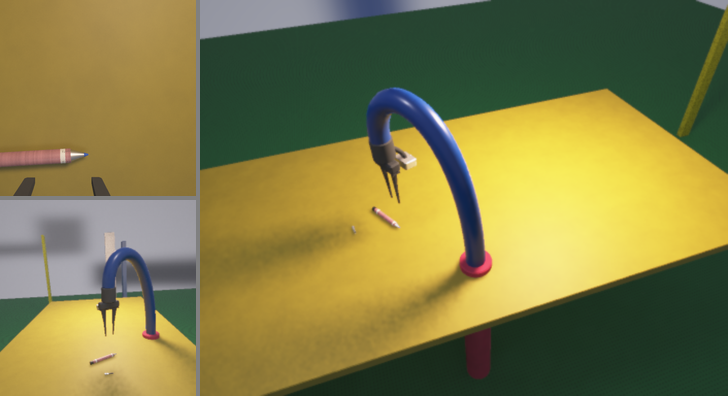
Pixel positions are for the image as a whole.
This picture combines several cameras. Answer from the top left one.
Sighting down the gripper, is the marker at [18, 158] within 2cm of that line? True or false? false
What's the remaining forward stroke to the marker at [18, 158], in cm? 8.0
